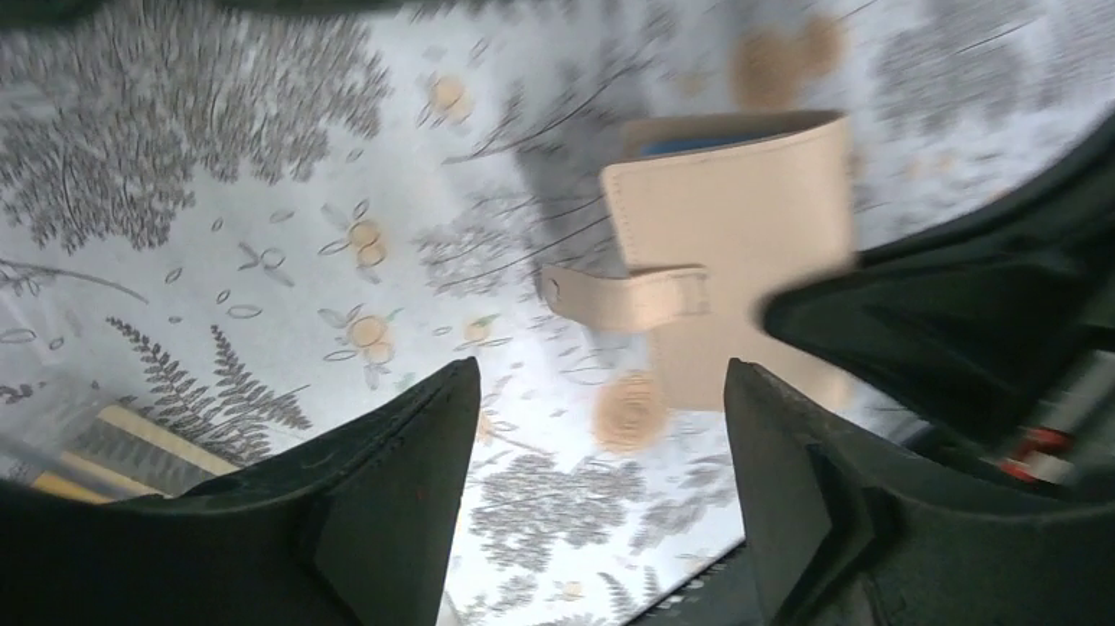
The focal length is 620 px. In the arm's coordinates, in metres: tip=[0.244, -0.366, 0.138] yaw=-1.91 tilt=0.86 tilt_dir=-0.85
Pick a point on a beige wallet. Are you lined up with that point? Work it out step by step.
Beige wallet: at (732, 215)
Spot straight below the gripper: (464, 305)
Error right in the image ≈ 0.060 m
Error up in the image ≈ 0.037 m
Image right, in the arm's axes = (cos(yaw), sin(yaw)) = (cos(-1.91), sin(-1.91)) = (-0.333, -0.943)
Image up, in the arm's axes = (-sin(yaw), cos(yaw)) = (0.943, -0.333)
Move = error right × image right + error up × image up = 0.060 × (-0.333, -0.943) + 0.037 × (0.943, -0.333) = (0.015, -0.069) m
Target = tip + move = (0.244, -0.366) + (0.015, -0.069) = (0.259, -0.435) m
Distance to move = √(0.015² + (-0.069)²) = 0.071 m
Lined up (within 0.02 m)? 0.071 ≥ 0.02, so no
